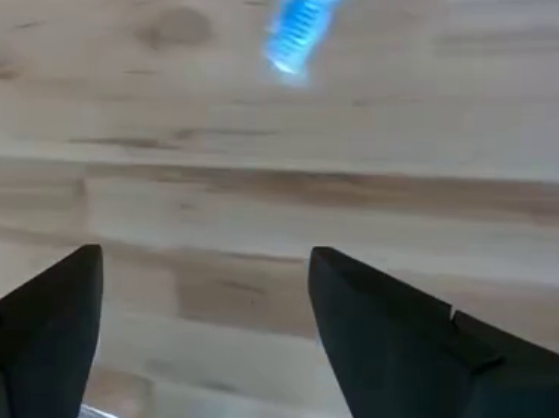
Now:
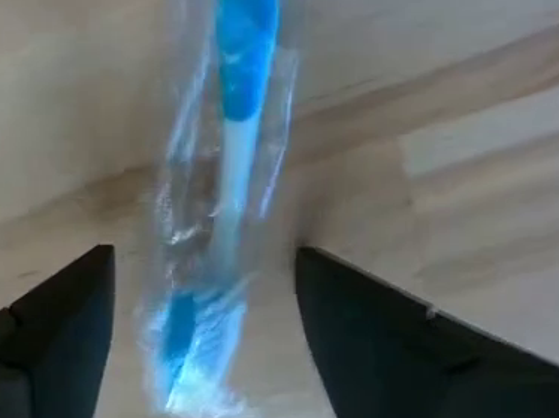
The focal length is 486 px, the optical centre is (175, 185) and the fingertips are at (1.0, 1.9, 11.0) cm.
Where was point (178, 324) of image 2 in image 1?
[285, 20]
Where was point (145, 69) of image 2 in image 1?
out of view
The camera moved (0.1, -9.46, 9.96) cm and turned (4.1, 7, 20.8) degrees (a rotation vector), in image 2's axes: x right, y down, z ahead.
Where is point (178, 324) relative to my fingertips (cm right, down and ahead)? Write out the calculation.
In image 1: (285, 20)
Lens distortion: small
Without the rotation = (285, 20) rotated by (-4.1, -7, -20.8) degrees = (167, 42)
Parallax in y = 42 − 324 = -282 px
Pixels from centre = 42 − 185 = -143 px
Depth = (focal length × move down − pixels from centre × move ahead) / parallax = (486 × (-9.46) − (-143) × 9.96) / (-282) = (-4597.56 − (-1424.28)) / (-282) = -3173.28 / (-282) = 11.3 cm
Right of the camera = (x − centre x) × depth / focal length = (178 − 175) × 11.3 / 486 = 0.1 cm
Down from the camera = (y − centre y) × depth / focal length = (324 − 185) × 11.3 / 486 = 3.2 cm
From the fingertips = (right, down, depth) − fingertips = (0.1, 3.2, 11.3) − (1.0, 1.9, 11.0) = (-0.9, 1.3, 0.3) cm
If I closed now, would that point be between the fingertips? maybe
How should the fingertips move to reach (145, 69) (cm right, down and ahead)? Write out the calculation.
In image 1: out of view, so can't triangulate
Depth by eye ≈ 10.5 cm
Right of the camera = (x − centre x) × depth / focal length = (145 − 175) × 10.5 / 486 = -0.6 cm
Down from the camera = (y − centre y) × depth / focal length = (69 − 185) × 10.5 / 486 = -2.5 cm
From the fingertips = (right, down, depth) − fingertips = (-0.6, -2.5, 10.5) − (1.0, 1.9, 11.0) = (-1.6, -4.4, -0.5) cm
If I closed now, would that point be between the fingertips? no
